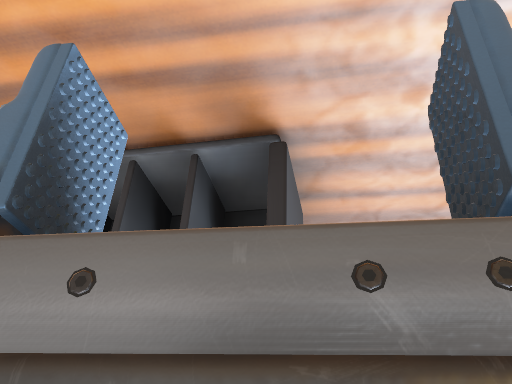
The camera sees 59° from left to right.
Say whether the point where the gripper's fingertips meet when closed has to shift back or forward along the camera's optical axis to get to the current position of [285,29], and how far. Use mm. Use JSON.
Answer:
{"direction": "forward", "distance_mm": 126}

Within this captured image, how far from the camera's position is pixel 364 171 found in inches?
14.12

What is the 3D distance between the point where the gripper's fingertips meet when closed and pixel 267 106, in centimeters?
17.8

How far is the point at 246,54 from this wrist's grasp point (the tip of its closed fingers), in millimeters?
150

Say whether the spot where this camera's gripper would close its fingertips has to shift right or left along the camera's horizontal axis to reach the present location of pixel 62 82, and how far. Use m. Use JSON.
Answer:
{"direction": "left", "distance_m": 0.050}

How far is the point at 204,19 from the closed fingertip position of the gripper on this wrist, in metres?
0.142

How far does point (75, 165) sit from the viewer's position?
0.382 feet

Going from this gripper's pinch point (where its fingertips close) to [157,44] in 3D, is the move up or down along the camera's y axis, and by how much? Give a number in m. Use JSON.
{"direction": "up", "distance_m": 0.055}

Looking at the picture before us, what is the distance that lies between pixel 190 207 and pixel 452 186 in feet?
0.720

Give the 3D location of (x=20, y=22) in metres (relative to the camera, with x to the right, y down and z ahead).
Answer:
(-0.134, -0.097, 0.257)

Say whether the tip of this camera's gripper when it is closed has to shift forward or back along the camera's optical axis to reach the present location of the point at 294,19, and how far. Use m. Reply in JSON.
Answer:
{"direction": "forward", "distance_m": 0.120}

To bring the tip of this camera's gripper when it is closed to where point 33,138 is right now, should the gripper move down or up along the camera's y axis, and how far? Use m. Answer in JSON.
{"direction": "down", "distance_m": 0.020}

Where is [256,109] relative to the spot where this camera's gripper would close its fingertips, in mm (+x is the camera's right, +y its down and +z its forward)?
(-1, -24, 179)

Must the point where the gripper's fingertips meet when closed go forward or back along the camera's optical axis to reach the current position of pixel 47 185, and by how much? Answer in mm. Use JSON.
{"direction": "back", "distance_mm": 23}

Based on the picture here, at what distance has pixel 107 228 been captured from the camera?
1.348 ft

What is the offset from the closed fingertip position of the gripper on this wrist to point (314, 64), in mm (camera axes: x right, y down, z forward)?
(34, -45, 145)

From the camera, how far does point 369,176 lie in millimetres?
364

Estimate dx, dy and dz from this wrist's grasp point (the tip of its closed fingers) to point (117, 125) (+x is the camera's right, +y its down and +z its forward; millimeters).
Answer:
(-45, 11, 13)

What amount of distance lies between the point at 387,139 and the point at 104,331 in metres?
0.292

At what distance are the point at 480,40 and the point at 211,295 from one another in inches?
3.07
